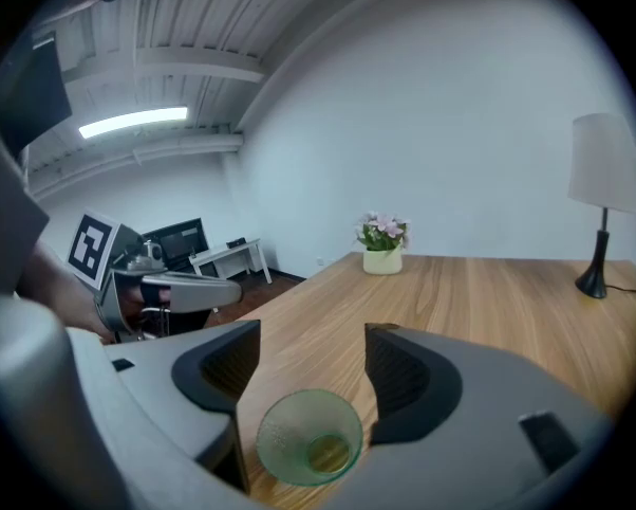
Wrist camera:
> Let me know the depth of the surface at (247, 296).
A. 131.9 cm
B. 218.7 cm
B
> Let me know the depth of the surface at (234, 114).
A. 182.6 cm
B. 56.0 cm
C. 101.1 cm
A
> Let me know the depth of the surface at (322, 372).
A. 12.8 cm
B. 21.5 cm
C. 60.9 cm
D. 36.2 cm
B
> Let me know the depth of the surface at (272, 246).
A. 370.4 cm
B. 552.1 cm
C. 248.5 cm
C
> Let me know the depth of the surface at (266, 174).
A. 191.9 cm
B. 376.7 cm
A
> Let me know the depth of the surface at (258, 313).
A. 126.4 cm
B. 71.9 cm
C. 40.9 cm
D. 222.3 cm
C
